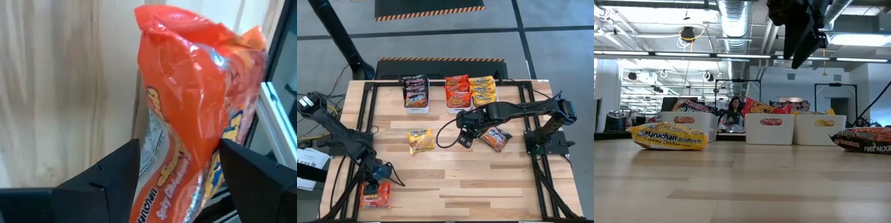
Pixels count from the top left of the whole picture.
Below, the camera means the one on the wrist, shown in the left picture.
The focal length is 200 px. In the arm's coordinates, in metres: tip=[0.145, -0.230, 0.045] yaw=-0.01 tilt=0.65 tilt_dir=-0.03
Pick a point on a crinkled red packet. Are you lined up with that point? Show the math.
Crinkled red packet: pixel (194, 105)
Where the gripper would land if lowered vertically: (180, 148)
Offset right in the image ≈ -0.008 m (measured parallel to the ground, though from here the point appears right of the landing spot)
Offset up in the image ≈ 0.031 m
Image right, in the arm's axes = (cos(yaw), sin(yaw)) = (cos(-0.01), sin(-0.01)) = (1.000, -0.010)
Image up, in the arm's axes = (-sin(yaw), cos(yaw)) = (0.010, 1.000)
Move = offset right × image right + offset up × image up = -0.008 × (1.000, -0.010) + 0.031 × (0.010, 1.000) = (-0.008, 0.031) m
Goal = tip + move = (0.145, -0.230) + (-0.008, 0.031) = (0.137, -0.199) m
Distance to move = √((-0.008)² + 0.031²) = 0.032 m
Lined up (within 0.02 m)? 0.032 ≥ 0.02, so no
